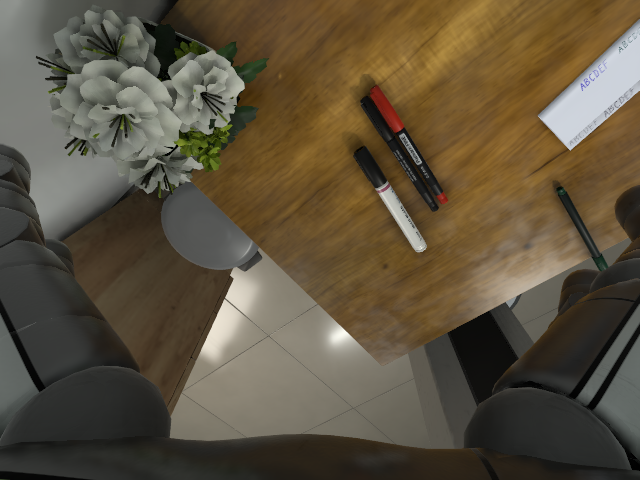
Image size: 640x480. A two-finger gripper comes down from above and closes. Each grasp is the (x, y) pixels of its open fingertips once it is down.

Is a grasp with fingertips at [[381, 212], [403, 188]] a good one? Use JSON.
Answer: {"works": true}

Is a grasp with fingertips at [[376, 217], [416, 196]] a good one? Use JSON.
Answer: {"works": true}

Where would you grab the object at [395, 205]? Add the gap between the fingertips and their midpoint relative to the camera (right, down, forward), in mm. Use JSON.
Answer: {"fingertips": [[377, 209], [407, 191]], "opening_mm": 37, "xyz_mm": [79, -43, 374]}

